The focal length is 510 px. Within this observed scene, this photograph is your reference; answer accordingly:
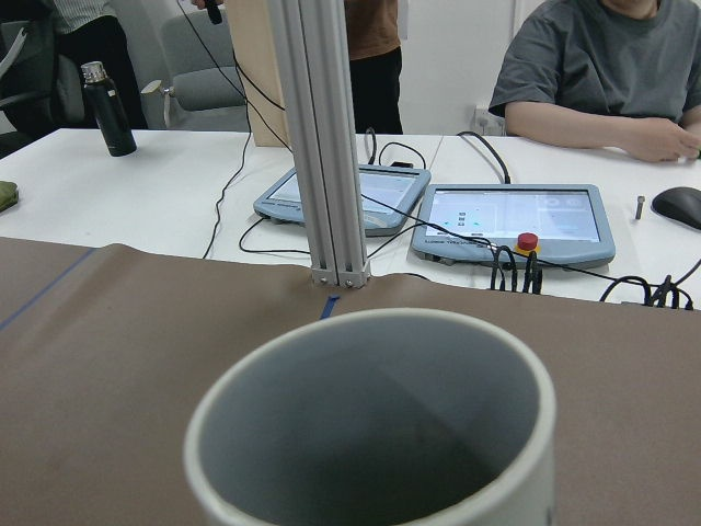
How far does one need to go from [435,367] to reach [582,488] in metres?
0.31

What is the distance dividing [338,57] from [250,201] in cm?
62.7

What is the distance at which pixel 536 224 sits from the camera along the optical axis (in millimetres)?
819

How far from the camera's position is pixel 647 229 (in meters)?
0.82

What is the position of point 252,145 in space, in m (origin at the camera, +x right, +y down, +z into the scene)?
(-0.254, -0.297, 1.296)

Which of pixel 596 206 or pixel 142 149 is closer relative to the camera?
pixel 596 206

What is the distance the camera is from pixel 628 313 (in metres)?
0.53

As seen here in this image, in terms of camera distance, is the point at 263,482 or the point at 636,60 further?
the point at 636,60

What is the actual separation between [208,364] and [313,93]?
298 millimetres

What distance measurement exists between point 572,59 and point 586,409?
3.208ft

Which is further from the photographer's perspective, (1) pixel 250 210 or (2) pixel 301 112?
(1) pixel 250 210

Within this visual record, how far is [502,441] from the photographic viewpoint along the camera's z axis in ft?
0.48

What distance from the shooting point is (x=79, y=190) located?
1183 millimetres

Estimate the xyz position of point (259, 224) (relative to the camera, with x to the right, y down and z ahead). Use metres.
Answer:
(-0.177, -0.071, 0.968)

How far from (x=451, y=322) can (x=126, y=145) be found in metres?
1.37

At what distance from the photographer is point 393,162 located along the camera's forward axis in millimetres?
1108

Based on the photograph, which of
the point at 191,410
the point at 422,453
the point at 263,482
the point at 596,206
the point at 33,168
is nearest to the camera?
the point at 263,482

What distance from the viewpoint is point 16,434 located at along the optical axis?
1.601 feet

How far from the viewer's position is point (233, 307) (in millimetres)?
609

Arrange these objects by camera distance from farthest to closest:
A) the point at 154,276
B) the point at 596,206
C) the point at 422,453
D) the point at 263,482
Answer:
the point at 596,206 → the point at 154,276 → the point at 422,453 → the point at 263,482

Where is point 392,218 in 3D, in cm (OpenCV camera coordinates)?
(7.1, -7.4, 87.5)

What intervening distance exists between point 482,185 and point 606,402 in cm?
55.6

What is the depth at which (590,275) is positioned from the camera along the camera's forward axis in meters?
0.74
